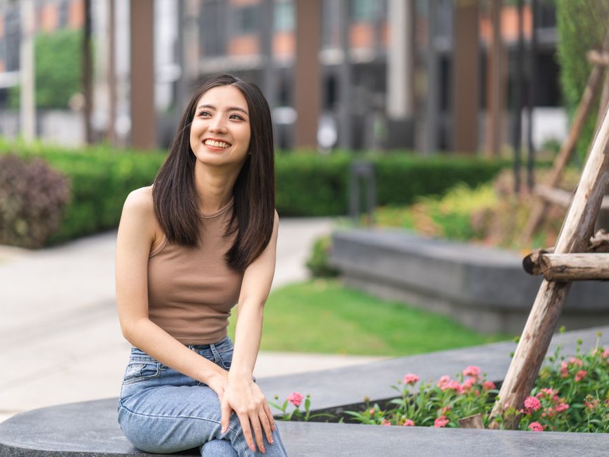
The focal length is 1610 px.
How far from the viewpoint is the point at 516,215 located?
15741mm

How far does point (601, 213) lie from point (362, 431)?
212 inches

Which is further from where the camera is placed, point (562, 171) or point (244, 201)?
point (562, 171)

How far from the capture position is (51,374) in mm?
10609

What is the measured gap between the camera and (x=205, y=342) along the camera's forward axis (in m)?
5.17

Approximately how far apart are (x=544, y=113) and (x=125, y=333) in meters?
57.0

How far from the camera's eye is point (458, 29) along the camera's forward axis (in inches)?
1560

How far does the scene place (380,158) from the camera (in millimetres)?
34723

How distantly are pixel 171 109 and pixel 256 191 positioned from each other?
71.2 m

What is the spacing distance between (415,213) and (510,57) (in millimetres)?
41781

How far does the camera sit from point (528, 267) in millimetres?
5991

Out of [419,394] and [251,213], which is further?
[419,394]

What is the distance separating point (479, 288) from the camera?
1262cm

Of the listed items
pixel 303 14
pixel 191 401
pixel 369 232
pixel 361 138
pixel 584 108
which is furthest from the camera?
pixel 361 138

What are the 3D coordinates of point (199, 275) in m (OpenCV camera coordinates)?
(-0.33, 0.15, 5.07)

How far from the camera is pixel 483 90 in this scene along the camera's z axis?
2534 inches

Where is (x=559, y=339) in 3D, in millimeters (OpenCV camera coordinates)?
(1322, 575, 8360)

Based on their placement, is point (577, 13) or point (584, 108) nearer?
point (577, 13)

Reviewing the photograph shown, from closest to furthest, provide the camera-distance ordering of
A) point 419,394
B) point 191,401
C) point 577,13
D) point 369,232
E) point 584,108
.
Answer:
point 191,401, point 419,394, point 577,13, point 584,108, point 369,232

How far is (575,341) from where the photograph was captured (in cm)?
833

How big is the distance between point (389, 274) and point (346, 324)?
5.25 ft

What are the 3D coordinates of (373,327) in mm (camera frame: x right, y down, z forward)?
(579, 833, 13537)

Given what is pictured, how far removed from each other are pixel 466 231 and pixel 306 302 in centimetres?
191
